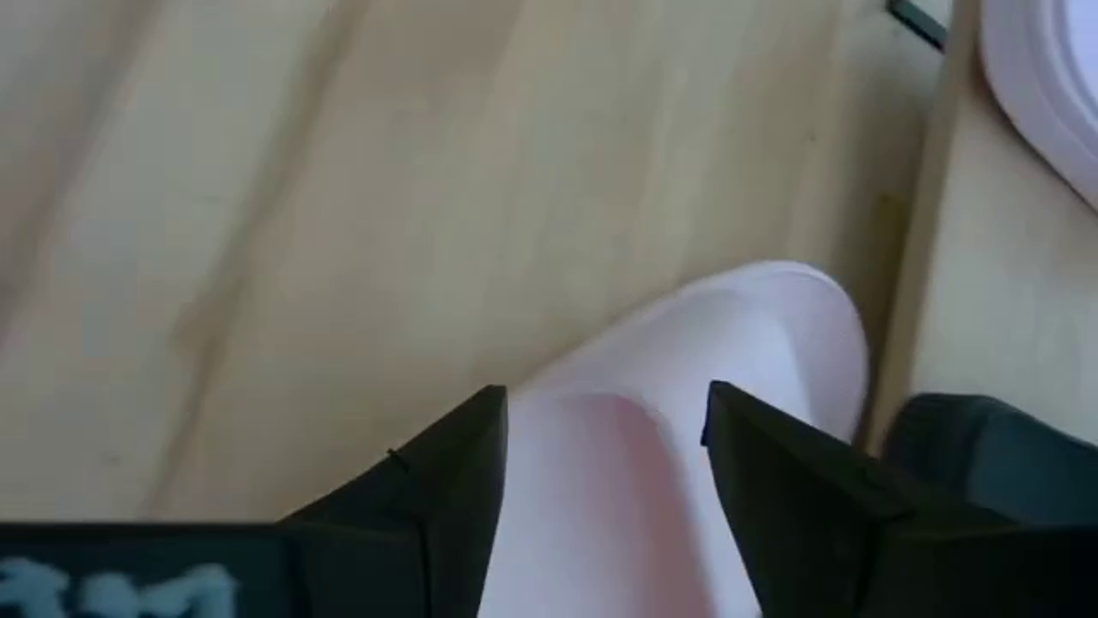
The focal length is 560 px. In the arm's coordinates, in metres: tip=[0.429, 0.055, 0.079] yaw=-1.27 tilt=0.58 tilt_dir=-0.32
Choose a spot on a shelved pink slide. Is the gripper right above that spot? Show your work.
Shelved pink slide: at (615, 546)
Spot straight below the gripper: (489, 392)
Error right in the image ≈ 0.036 m
Error up in the image ≈ -0.049 m
Image right, in the arm's axes = (cos(yaw), sin(yaw)) = (cos(-1.27), sin(-1.27)) = (0.296, -0.955)
Image up, in the arm's axes = (-sin(yaw), cos(yaw)) = (0.955, 0.296)
Move = error right · image right + error up · image up = 0.036 · (0.296, -0.955) + (-0.049) · (0.955, 0.296) = (-0.036, -0.049) m
New position = tip + move = (0.429, 0.055) + (-0.036, -0.049) = (0.393, 0.006) m
Distance to move = √((-0.036)² + (-0.049)²) = 0.061 m
Lined up (within 0.02 m)? 0.061 ≥ 0.02, so no
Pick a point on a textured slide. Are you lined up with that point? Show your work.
Textured slide: at (1038, 33)
Spot straight below the gripper: (489, 392)
Error right in the image ≈ 0.176 m
Error up in the image ≈ 0.125 m
Image right, in the arm's axes = (cos(yaw), sin(yaw)) = (cos(-1.27), sin(-1.27)) = (0.296, -0.955)
Image up, in the arm's axes = (-sin(yaw), cos(yaw)) = (0.955, 0.296)
Move = error right · image right + error up · image up = 0.176 · (0.296, -0.955) + 0.125 · (0.955, 0.296) = (0.171, -0.131) m
New position = tip + move = (0.429, 0.055) + (0.171, -0.131) = (0.600, -0.076) m
Distance to move = √(0.171² + (-0.131)²) = 0.215 m
Lined up (within 0.02 m)? 0.215 ≥ 0.02, so no
